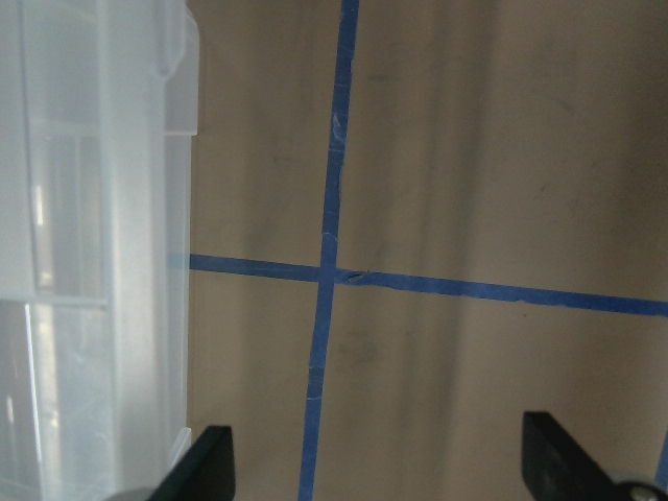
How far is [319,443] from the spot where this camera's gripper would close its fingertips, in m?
0.177

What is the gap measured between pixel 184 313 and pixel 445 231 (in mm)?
171

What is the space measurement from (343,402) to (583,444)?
0.524ft

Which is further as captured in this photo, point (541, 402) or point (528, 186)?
point (541, 402)

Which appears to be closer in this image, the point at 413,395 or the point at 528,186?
the point at 528,186

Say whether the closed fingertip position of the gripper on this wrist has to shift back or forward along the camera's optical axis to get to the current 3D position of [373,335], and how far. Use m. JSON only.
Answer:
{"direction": "forward", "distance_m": 0.146}

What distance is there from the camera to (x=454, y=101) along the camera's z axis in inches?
10.96

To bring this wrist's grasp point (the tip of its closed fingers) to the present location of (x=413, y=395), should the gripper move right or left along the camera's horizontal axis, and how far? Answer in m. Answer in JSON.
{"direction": "right", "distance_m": 0.038}

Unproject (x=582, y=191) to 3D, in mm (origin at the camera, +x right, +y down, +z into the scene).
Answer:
(146, -36, 286)

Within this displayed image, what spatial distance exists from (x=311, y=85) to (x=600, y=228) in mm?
191

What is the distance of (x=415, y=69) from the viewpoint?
0.905 feet

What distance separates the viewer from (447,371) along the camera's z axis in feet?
1.016

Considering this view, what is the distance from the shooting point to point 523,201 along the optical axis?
288 mm

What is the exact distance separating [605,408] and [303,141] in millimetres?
256

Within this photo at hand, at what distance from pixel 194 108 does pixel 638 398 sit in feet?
1.081

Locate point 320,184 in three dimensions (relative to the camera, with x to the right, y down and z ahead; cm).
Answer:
(-0.9, -4.1, 29.0)

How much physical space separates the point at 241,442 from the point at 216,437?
20.7 cm

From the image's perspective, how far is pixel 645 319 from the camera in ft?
0.981

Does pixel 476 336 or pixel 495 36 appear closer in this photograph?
pixel 495 36

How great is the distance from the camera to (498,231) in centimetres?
29.2

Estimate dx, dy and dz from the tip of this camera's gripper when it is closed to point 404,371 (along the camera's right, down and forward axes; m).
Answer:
(0.032, 0.018, 0.150)

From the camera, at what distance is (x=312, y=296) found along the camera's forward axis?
303mm

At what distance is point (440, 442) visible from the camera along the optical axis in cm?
31.9

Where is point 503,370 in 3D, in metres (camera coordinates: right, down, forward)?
(0.107, 0.075, 0.308)

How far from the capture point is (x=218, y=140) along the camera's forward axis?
28.6cm
